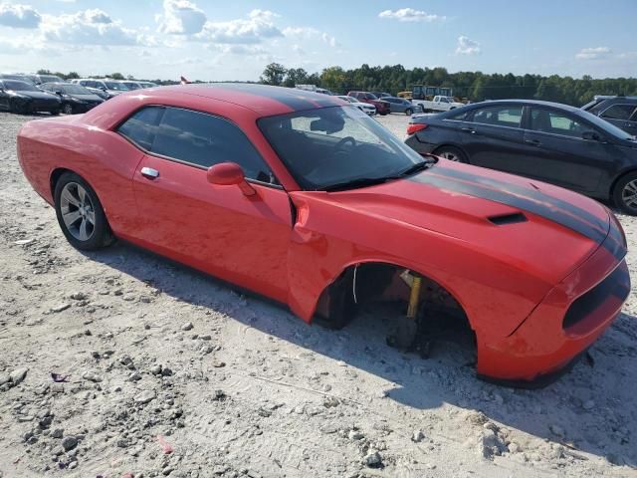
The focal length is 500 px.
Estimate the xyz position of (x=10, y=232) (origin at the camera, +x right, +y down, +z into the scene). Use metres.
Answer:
(-3.01, -0.06, 4.92)

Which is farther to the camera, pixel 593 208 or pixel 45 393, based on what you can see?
pixel 593 208

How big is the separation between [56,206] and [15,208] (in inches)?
63.7

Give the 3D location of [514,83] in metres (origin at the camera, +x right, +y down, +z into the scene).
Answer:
(25.10, -19.99, 64.56)

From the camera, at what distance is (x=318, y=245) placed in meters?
2.88

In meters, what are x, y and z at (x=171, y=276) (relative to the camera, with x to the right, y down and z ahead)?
(-1.18, 0.30, 4.05)

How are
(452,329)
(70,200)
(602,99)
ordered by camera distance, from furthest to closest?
(602,99)
(70,200)
(452,329)

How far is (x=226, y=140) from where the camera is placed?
336cm

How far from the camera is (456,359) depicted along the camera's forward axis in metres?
3.05

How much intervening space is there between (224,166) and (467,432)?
1966 millimetres

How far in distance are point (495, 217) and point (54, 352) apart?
8.78 ft

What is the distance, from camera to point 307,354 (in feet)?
10.0

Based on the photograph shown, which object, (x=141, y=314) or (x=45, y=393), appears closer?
(x=45, y=393)

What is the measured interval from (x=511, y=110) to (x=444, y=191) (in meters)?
5.20

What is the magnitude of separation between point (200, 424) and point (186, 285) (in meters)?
1.61

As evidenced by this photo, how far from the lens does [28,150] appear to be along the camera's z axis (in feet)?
14.9

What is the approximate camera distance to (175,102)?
3707 millimetres

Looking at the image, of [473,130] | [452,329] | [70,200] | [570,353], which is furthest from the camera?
[473,130]

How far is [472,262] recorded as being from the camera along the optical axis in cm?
248

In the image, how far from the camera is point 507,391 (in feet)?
9.05

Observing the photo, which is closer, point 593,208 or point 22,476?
point 22,476

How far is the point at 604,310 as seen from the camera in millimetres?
2695

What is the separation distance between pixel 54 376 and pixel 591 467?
8.99ft
